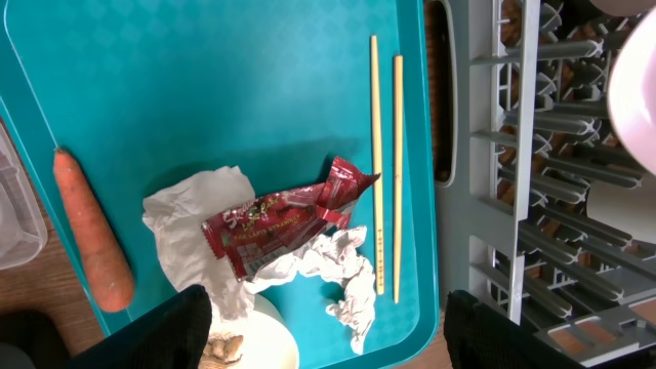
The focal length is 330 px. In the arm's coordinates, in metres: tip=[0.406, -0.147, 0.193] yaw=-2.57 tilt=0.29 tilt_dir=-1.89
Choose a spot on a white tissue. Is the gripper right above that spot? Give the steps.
White tissue: pixel (212, 191)
Going straight down, the gripper lands at: (275, 163)
Offset right in the image ≈ -0.049 m
Offset up in the image ≈ -0.017 m
Image right, in the arm's axes = (cos(yaw), sin(yaw)) = (cos(-2.57), sin(-2.57)) = (-0.841, -0.541)
Image up, in the arm's axes = (-sin(yaw), cos(yaw)) = (0.541, -0.841)
Move = offset right · image right + offset up · image up = -0.049 · (-0.841, -0.541) + (-0.017) · (0.541, -0.841) = (0.032, 0.041) m
Goal = tip + move = (0.406, -0.147) + (0.032, 0.041) = (0.438, -0.106) m
Distance to move = √(0.032² + 0.041²) = 0.052 m
Lined up (within 0.02 m)? 0.052 ≥ 0.02, so no
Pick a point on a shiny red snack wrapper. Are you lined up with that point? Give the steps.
Shiny red snack wrapper: pixel (258, 231)
Going straight down, the gripper lands at: (275, 163)
Offset right in the image ≈ -0.016 m
Offset up in the image ≈ -0.045 m
Image right, in the arm's axes = (cos(yaw), sin(yaw)) = (cos(-2.57), sin(-2.57)) = (-0.841, -0.541)
Image up, in the arm's axes = (-sin(yaw), cos(yaw)) = (0.541, -0.841)
Move = offset right · image right + offset up · image up = -0.016 · (-0.841, -0.541) + (-0.045) · (0.541, -0.841) = (-0.011, 0.047) m
Goal = tip + move = (0.406, -0.147) + (-0.011, 0.047) = (0.395, -0.100) m
Distance to move = √((-0.011)² + 0.047²) = 0.048 m
Lined up (within 0.02 m)? 0.048 ≥ 0.02, so no
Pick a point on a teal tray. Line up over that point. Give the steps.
Teal tray: pixel (178, 87)
Going straight down, the gripper lands at: (275, 163)
Offset right in the image ≈ -0.068 m
Offset up in the image ≈ 0.060 m
Image right, in the arm's axes = (cos(yaw), sin(yaw)) = (cos(-2.57), sin(-2.57)) = (-0.841, -0.541)
Image up, in the arm's axes = (-sin(yaw), cos(yaw)) = (0.541, -0.841)
Move = offset right · image right + offset up · image up = -0.068 · (-0.841, -0.541) + 0.060 · (0.541, -0.841) = (0.090, -0.014) m
Goal = tip + move = (0.406, -0.147) + (0.090, -0.014) = (0.496, -0.161) m
Distance to move = √(0.090² + (-0.014)²) = 0.091 m
Lined up to begin with (within 0.02 m)? 0.091 ≥ 0.02, so no
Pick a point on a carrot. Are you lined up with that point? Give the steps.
Carrot: pixel (108, 272)
Going straight down, the gripper lands at: (275, 163)
Offset right in the image ≈ -0.129 m
Offset up in the image ≈ -0.073 m
Image right, in the arm's axes = (cos(yaw), sin(yaw)) = (cos(-2.57), sin(-2.57)) = (-0.841, -0.541)
Image up, in the arm's axes = (-sin(yaw), cos(yaw)) = (0.541, -0.841)
Move = offset right · image right + offset up · image up = -0.129 · (-0.841, -0.541) + (-0.073) · (0.541, -0.841) = (0.069, 0.131) m
Goal = tip + move = (0.406, -0.147) + (0.069, 0.131) = (0.475, -0.016) m
Distance to move = √(0.069² + 0.131²) = 0.148 m
Lined up (within 0.02 m)? 0.148 ≥ 0.02, so no
